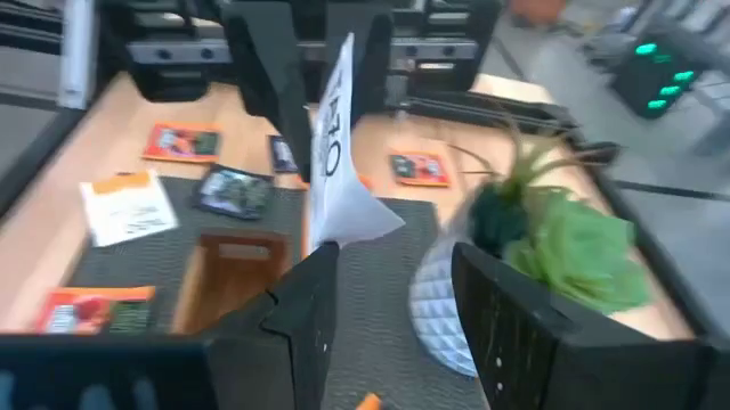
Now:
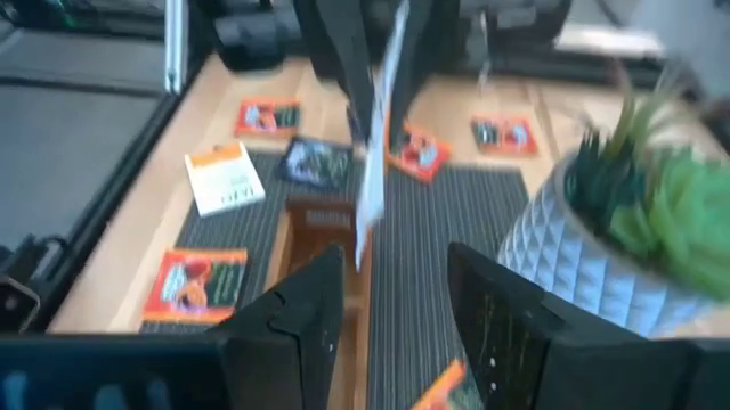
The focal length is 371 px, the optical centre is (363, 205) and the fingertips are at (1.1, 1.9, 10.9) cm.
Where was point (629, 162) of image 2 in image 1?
[518, 201]
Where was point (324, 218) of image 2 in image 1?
[240, 252]
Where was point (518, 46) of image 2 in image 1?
[434, 89]
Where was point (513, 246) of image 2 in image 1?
[425, 277]
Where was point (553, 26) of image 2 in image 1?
[468, 72]
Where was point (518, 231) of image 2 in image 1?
[429, 263]
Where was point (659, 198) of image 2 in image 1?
[543, 235]
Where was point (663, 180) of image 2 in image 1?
[545, 218]
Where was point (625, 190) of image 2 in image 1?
[515, 227]
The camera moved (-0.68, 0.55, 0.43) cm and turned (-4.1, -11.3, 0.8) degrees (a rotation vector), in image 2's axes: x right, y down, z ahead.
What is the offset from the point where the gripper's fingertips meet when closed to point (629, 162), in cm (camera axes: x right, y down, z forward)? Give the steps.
Match in image 1: (518, 201)
Lens distortion: small, but there's too little parallax to triangulate reliably
Estimated depth ≈ 22.5 cm
Right of the camera ≈ 16.3 cm
Down from the camera ≈ -2.7 cm
Offset = (right, down, depth) - fingertips = (16.3, -2.7, 22.5) - (1.1, 1.9, 10.9) = (15.2, -4.6, 11.6) cm
Would closing now pinch that exact spot? no
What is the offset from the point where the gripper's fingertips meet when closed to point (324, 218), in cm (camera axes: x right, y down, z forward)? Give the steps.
Match in image 1: (240, 252)
Lens distortion: small
Without the rotation = (240, 252) rotated by (4.1, 11.3, -0.8) degrees = (318, 225)
Disparity in y = 225 - 218 = 7 px, too small to triangulate
Estimated depth ≈ 33.0 cm
Right of the camera = (x - centre x) × depth / focal length = (324 - 363) × 33.0 / 371 = -3.5 cm
Down from the camera = (y - centre y) × depth / focal length = (218 - 205) × 33.0 / 371 = 1.2 cm
Offset = (right, down, depth) - fingertips = (-3.5, 1.2, 33.0) - (1.1, 1.9, 10.9) = (-4.6, -0.7, 22.1) cm
Would closing now pinch that exact spot? no
